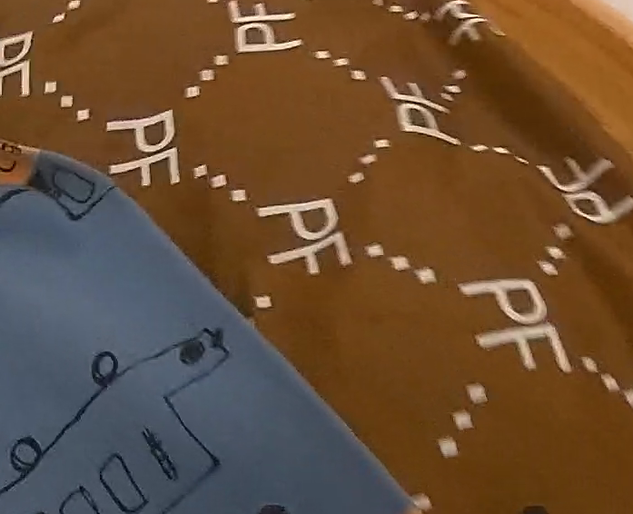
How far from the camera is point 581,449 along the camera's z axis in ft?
0.60

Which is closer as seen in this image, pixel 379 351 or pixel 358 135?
pixel 379 351

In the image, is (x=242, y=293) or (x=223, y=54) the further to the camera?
(x=223, y=54)

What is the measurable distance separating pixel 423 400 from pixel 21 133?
170mm

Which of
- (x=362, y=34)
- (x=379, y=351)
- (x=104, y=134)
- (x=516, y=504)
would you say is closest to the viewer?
(x=516, y=504)

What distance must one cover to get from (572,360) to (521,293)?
27 millimetres

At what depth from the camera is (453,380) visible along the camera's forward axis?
19.5cm

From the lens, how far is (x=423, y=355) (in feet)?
0.66

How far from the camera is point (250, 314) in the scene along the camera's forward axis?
214 millimetres

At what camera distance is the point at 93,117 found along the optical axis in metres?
0.24

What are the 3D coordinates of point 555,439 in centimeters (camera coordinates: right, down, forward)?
(6.9, 5.2, 18.4)

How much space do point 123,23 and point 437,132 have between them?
0.13 meters

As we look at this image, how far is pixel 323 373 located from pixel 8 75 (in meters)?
0.17

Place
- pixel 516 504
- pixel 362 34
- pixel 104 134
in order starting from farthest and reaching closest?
1. pixel 362 34
2. pixel 104 134
3. pixel 516 504

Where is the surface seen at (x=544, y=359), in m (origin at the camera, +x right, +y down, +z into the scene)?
(0.069, 0.030, 0.196)

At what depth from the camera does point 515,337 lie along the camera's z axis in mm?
200

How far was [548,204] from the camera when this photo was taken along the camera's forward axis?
0.749ft

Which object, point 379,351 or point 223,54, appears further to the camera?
point 223,54

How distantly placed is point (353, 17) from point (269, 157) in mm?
88

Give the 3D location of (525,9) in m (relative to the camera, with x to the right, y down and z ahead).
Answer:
(0.086, -0.109, 0.270)

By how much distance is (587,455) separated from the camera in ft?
0.59

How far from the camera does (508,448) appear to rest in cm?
18.4
